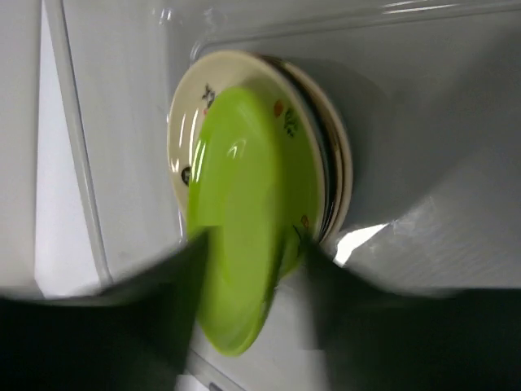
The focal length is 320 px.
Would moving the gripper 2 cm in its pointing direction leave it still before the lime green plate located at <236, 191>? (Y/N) Y
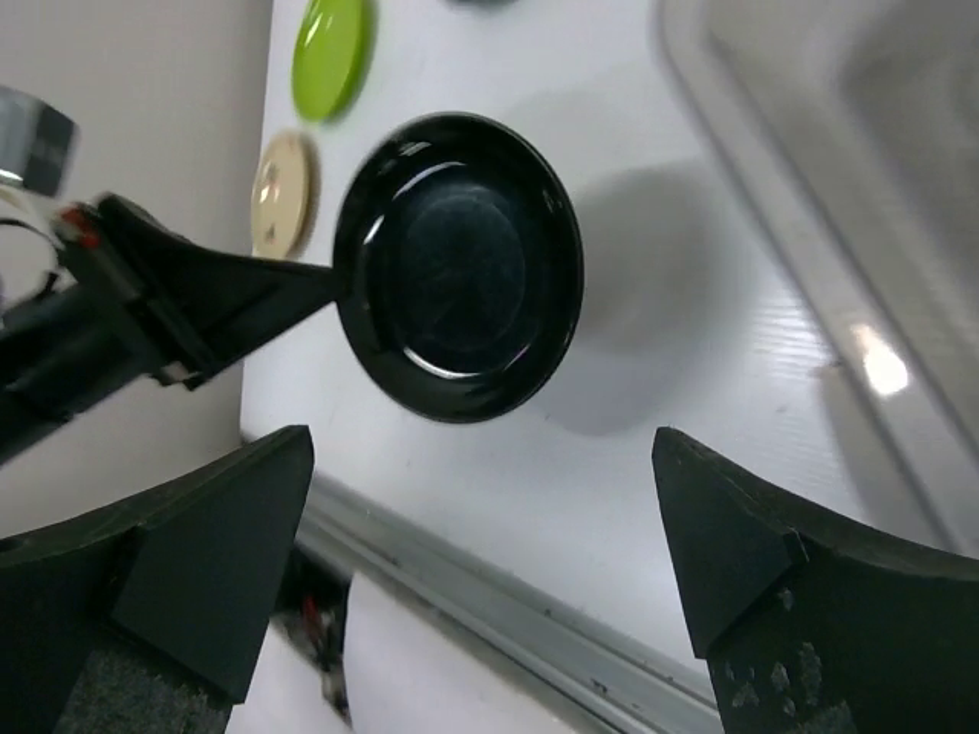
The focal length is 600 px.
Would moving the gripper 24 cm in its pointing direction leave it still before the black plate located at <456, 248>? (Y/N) N
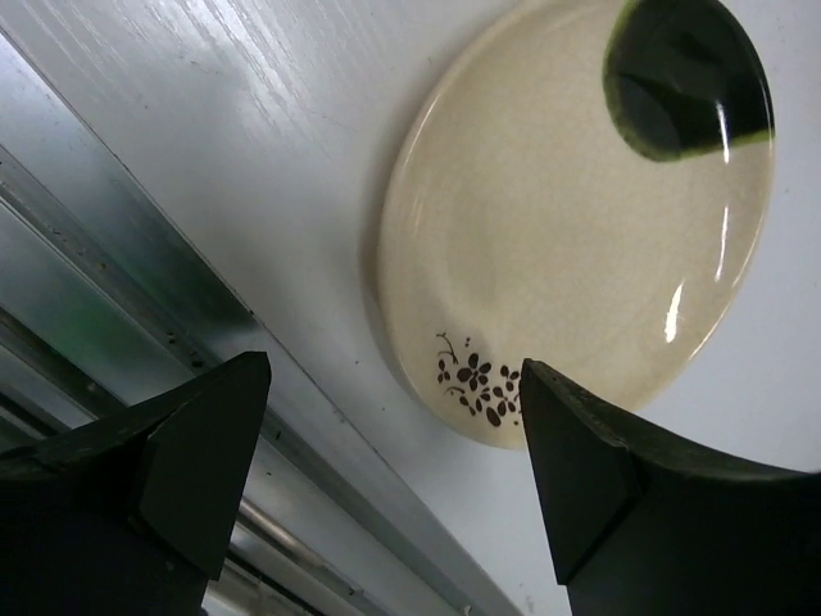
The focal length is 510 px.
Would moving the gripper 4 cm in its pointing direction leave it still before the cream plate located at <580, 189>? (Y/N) Y
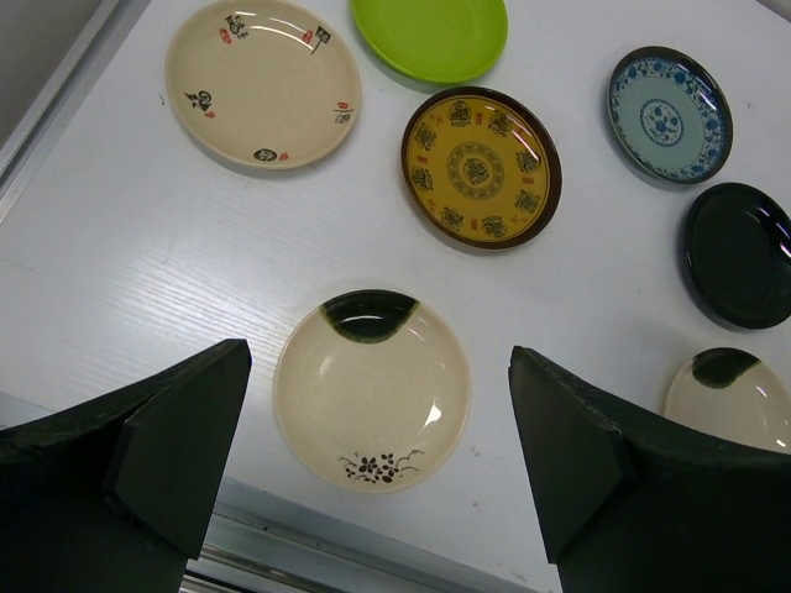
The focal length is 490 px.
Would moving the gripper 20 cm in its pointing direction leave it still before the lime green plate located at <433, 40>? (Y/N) Y
